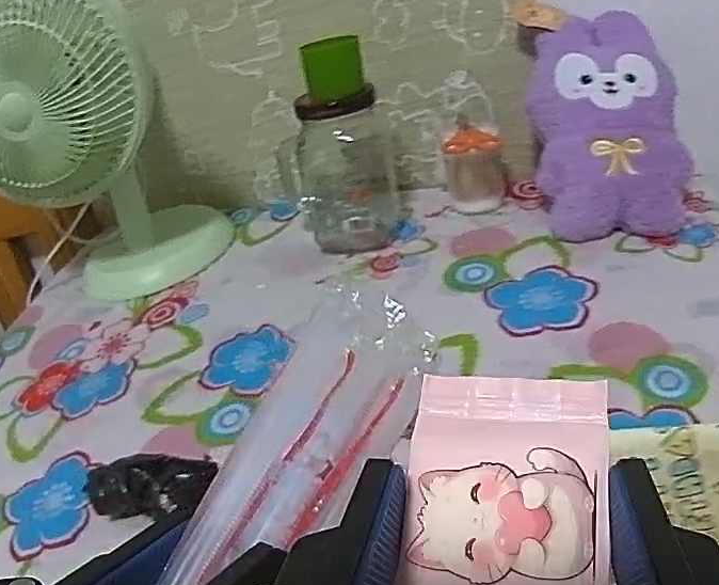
Does the camera see point (291, 310) at a greater distance than point (264, 128)? True or false?
false
Please report the distance between the lens and point (130, 121). Report lengths in inches. A rough figure will do.
20 in
Which has the lower depth value, point (381, 58) or point (371, 400)?
point (371, 400)
Where along the depth axis is point (305, 5), counting from the camera? Report lengths in inches. A rough figure will do.
25 in
Give an estimate of the distance between point (264, 128) and point (130, 121). Report lengths in inches. A rough figure will do.
8 in
I want to know how far point (241, 376) is from the camera. Report lengths in inches. A rough figure will do.
18 in
